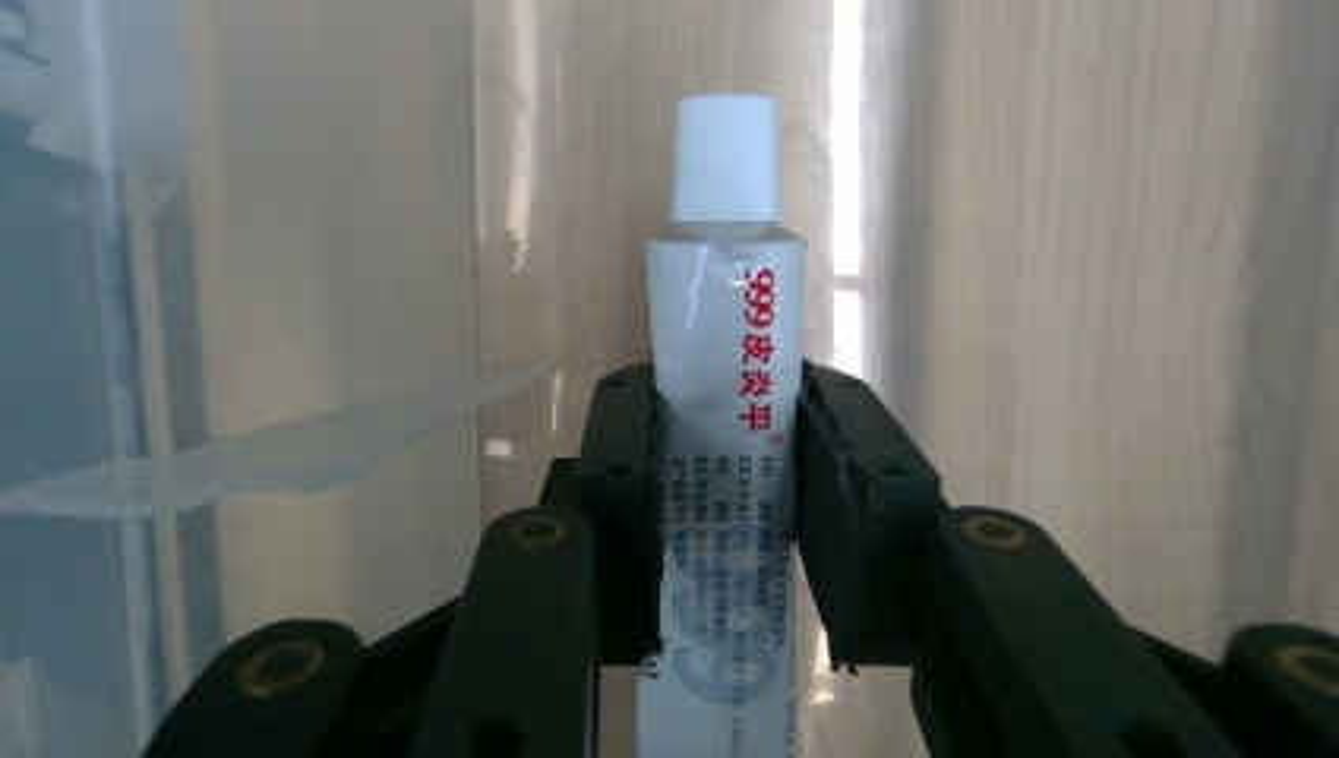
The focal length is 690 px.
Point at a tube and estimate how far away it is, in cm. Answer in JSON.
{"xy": [721, 260], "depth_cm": 9.0}
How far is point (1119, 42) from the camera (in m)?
0.136
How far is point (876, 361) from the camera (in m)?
0.145
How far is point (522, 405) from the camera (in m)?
0.147
